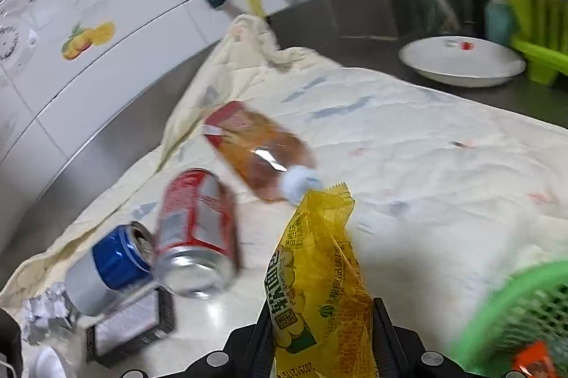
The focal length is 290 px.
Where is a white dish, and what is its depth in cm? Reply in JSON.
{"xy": [458, 63], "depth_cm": 35.8}
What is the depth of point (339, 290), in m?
0.103
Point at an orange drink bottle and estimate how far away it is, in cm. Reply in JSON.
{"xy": [261, 153], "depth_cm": 22.9}
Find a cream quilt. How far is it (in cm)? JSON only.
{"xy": [440, 176], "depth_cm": 23.1}
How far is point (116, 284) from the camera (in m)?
0.226
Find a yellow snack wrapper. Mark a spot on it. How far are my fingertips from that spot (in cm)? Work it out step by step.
Where the fingertips would meet: pixel (323, 312), depth: about 12.9 cm
Yellow snack wrapper: pixel (322, 308), depth: about 10.2 cm
Forward = object depth - fingertip depth = 10.2 - 12.9 = -2.7 cm
Right of the fingertips: about -0.1 cm
Down from the fingertips: about -0.9 cm
Distance = sqrt(forward^2 + right^2 + down^2) = sqrt((-2.7)^2 + (-0.1)^2 + (-0.9)^2) = 2.8 cm
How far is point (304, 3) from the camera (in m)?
0.483
